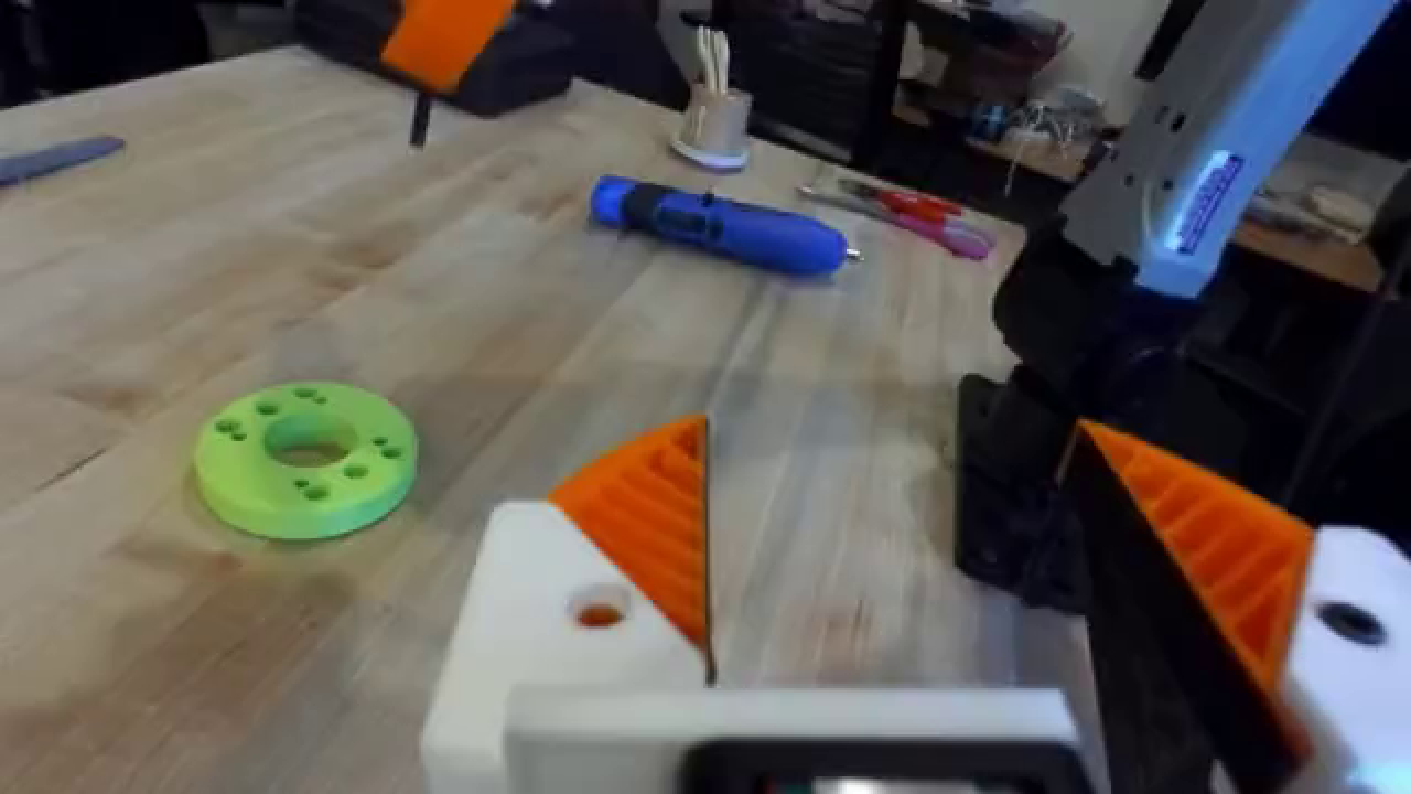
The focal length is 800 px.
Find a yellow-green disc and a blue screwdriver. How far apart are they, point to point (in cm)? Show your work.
Yellow-green disc: pixel (305, 451), depth ≈ 37.1 cm
Blue screwdriver: pixel (766, 239), depth ≈ 63.2 cm
Offset across the image ≈ 28.0 cm
Depth offset = 63.2 − 37.1 = 26.1 cm
Straight-line distance = √(offset across the image² + depth offset²) = √(28.0² + 26.1²) = 38.3 cm
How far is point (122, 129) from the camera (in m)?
0.59
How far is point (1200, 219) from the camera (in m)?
0.36
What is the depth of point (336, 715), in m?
0.28
